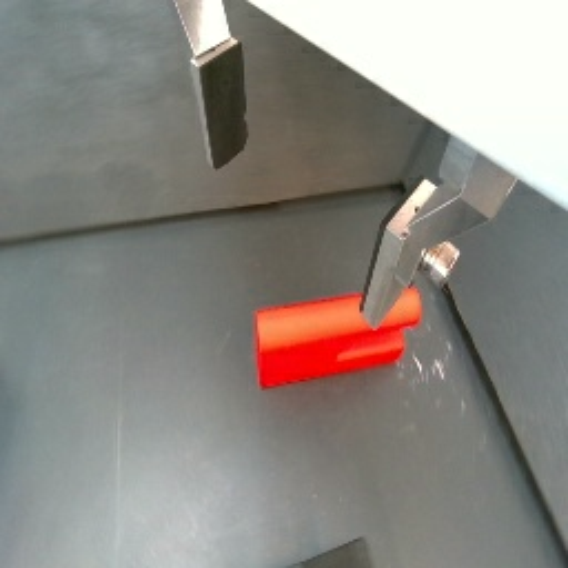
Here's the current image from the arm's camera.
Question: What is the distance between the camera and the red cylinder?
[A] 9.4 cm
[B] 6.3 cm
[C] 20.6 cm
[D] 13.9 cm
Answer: C

